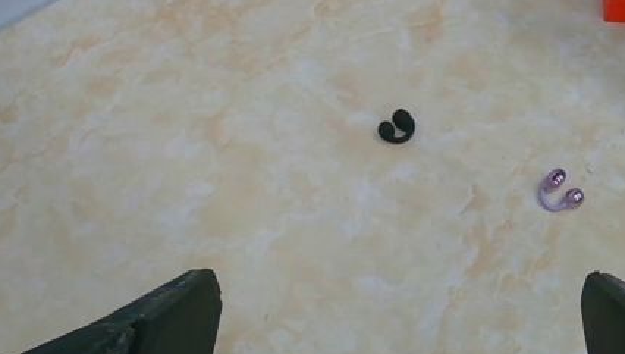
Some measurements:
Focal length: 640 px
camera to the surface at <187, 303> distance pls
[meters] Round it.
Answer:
0.13
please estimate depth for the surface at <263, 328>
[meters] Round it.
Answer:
0.40
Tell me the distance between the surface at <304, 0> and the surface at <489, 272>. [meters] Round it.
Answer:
0.30
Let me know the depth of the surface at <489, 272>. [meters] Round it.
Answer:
0.40
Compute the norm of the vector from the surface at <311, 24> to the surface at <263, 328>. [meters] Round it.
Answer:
0.27
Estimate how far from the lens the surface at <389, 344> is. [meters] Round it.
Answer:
0.38
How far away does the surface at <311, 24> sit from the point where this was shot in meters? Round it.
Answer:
0.54
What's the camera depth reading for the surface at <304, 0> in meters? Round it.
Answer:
0.56
